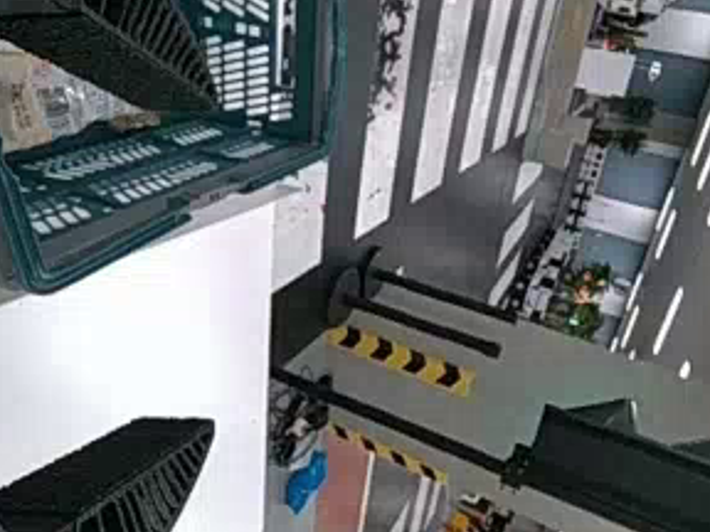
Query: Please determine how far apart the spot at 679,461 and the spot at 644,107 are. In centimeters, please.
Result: Approx. 1407.8 cm
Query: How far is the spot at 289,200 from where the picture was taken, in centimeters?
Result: Approx. 218.5 cm
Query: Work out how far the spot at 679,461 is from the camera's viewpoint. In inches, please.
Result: Approx. 62.4 in
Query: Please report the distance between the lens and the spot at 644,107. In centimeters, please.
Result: Approx. 1310.5 cm
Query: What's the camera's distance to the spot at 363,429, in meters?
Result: Approx. 3.050 m
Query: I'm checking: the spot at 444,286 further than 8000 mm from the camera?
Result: No
